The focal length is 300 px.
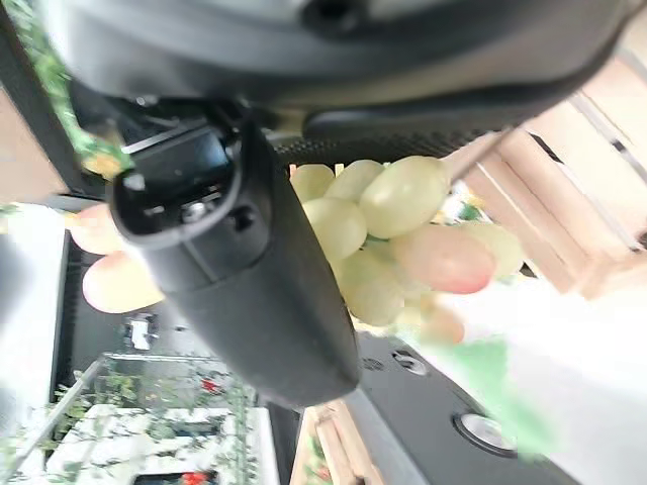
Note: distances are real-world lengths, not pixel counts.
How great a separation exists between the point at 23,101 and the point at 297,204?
0.232 m

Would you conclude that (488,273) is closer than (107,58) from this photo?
No

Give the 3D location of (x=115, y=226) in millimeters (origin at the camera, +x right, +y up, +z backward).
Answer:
(-34, 4, -51)

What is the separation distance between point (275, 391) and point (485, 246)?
7.8 centimetres

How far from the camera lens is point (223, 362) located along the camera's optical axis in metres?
0.070

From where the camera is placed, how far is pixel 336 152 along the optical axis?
0.099 metres

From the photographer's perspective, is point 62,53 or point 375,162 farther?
point 375,162

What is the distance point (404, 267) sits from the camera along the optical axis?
0.103 metres

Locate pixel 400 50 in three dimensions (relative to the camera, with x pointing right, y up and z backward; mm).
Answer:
(11, 28, -42)

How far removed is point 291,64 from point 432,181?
0.059 metres

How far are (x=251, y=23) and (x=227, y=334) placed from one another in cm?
5.3

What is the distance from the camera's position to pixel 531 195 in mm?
481

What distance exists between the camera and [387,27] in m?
0.040

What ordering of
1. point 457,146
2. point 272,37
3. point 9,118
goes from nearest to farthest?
point 272,37 < point 457,146 < point 9,118

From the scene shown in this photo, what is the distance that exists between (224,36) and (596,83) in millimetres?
528

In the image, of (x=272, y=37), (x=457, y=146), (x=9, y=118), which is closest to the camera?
(x=272, y=37)

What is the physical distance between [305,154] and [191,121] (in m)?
0.049

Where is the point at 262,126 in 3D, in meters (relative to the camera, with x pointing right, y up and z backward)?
(-0.012, 0.025, -0.060)

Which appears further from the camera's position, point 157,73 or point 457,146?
point 457,146

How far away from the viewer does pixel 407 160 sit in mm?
92

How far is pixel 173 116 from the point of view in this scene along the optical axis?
0.170 ft

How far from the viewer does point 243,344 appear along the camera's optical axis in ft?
0.211

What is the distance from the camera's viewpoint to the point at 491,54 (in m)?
0.043
